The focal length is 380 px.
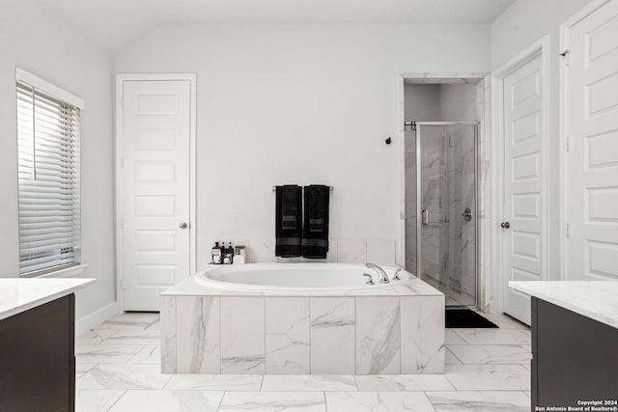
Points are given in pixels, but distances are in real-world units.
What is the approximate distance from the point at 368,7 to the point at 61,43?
2.32 meters

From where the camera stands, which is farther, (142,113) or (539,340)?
(142,113)

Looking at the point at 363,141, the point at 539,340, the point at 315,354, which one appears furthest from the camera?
the point at 363,141

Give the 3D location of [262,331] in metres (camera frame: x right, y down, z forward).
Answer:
(-0.27, 0.72, 2.21)

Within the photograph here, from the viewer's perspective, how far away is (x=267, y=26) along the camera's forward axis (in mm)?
3393

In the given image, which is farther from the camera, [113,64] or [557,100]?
[113,64]

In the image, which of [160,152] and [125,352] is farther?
[160,152]

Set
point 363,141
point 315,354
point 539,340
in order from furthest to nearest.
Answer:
point 363,141 → point 315,354 → point 539,340

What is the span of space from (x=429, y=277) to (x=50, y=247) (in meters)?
3.05

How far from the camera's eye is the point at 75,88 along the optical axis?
290 cm

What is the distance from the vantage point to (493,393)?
1962mm

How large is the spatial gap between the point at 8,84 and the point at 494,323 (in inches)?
147

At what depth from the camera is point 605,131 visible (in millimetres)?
2152

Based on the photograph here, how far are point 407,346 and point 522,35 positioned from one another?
247 cm

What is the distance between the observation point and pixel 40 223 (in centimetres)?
252

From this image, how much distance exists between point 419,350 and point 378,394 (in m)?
0.39

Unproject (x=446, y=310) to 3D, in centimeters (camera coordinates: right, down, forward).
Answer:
(125, 94, 348)

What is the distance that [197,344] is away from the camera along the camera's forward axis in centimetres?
221

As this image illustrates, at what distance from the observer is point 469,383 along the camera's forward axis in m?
2.07

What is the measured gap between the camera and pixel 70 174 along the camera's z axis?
9.29ft

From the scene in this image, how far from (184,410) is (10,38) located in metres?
2.30

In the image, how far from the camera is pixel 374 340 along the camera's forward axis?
2201 mm

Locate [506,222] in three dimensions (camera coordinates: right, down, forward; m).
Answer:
(1.67, 0.14, 3.26)
